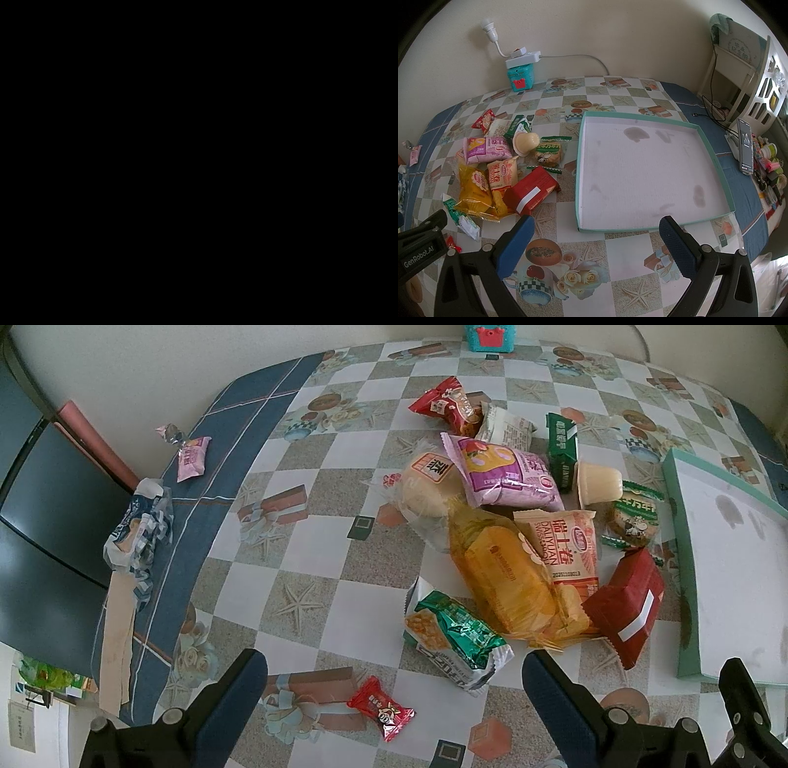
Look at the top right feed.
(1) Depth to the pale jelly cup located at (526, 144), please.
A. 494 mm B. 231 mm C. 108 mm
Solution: B
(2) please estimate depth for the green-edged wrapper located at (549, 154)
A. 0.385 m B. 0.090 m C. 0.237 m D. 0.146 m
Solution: C
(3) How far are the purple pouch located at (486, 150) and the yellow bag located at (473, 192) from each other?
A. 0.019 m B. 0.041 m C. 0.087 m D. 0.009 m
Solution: C
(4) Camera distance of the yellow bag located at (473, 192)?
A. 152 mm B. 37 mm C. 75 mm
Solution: A
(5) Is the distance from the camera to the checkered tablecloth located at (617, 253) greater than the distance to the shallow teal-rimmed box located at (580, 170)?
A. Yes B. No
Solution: B
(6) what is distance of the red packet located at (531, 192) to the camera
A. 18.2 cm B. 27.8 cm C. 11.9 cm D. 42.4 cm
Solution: A
